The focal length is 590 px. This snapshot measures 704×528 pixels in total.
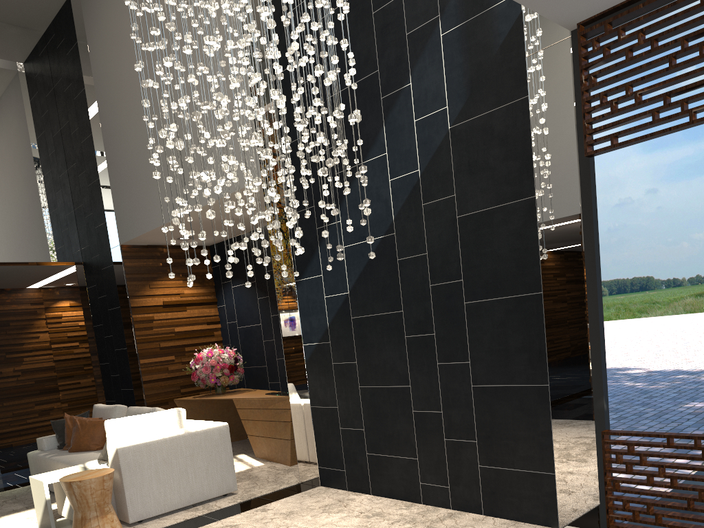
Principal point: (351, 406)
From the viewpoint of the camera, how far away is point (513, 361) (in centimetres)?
376

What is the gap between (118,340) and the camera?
8178 mm

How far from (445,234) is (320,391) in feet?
6.03

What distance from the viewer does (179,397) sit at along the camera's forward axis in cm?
820

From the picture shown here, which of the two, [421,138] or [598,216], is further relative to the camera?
[421,138]

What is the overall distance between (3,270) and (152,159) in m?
6.58

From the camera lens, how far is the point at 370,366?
469 cm

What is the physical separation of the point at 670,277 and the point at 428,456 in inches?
79.9

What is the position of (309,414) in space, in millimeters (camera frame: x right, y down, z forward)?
(-383, 77, 5365)

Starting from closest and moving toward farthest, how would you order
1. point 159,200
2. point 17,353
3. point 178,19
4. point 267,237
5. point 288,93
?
point 288,93 < point 178,19 < point 159,200 < point 267,237 < point 17,353

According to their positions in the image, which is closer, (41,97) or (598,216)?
(598,216)

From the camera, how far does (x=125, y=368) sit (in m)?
8.17

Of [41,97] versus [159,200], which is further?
[41,97]

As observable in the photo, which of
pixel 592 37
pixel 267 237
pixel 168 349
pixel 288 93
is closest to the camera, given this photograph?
pixel 592 37

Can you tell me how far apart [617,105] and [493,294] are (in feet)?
3.96

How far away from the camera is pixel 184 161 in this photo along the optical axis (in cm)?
617

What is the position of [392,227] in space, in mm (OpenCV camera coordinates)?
(296, -1296, 4287)

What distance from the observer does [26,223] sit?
8.13 meters

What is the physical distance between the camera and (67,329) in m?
11.3

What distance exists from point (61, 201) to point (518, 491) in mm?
7730

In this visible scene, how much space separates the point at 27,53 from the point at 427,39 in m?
6.97

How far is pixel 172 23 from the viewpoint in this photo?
3.07 m

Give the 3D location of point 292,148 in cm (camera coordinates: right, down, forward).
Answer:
(-49, -215, 493)
